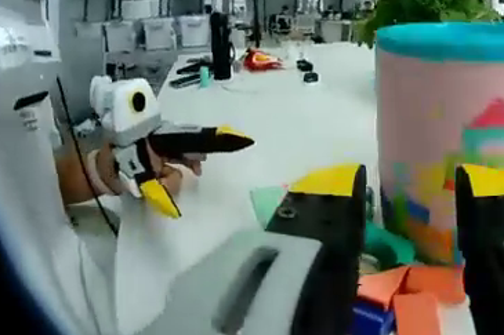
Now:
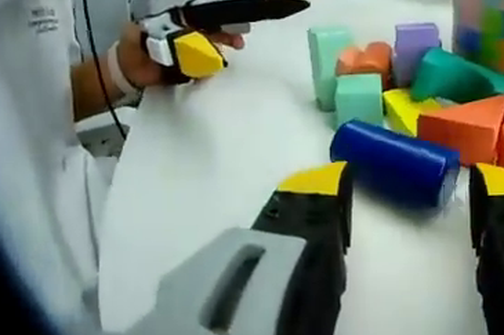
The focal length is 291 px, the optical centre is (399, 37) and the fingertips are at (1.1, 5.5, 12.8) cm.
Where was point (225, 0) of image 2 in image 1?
[183, 133]
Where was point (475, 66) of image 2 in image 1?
[387, 236]
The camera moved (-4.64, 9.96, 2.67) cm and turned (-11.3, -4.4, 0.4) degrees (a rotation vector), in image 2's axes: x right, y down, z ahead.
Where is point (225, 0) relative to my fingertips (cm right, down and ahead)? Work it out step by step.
Match in image 1: (183, 133)
Lens distortion: too large to triangulate
Estimated depth ≈ 26.0 cm
Right of the camera ≈ -18.0 cm
Down from the camera ≈ -3.8 cm
Offset = (right, down, depth) − fingertips = (-18.0, -3.8, 26.0) − (1.1, 5.5, 12.8) = (-19.1, -9.3, 13.2) cm
Between the fingers? no
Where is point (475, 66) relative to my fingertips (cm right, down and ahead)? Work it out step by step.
Match in image 1: (387, 236)
Lens distortion: too large to triangulate
Estimated depth ≈ 19.4 cm
Right of the camera = (x − centre x) × depth ÷ focal length = (475 − 399) × 19.4 ÷ 291 = 5.1 cm
Down from the camera = (y − centre y) × depth ÷ focal length = (66 − 37) × 19.4 ÷ 291 = 1.9 cm
Offset = (right, down, depth) − fingertips = (5.1, 1.9, 19.4) − (1.1, 5.5, 12.8) = (4.0, -3.6, 6.6) cm
Between the fingers? no
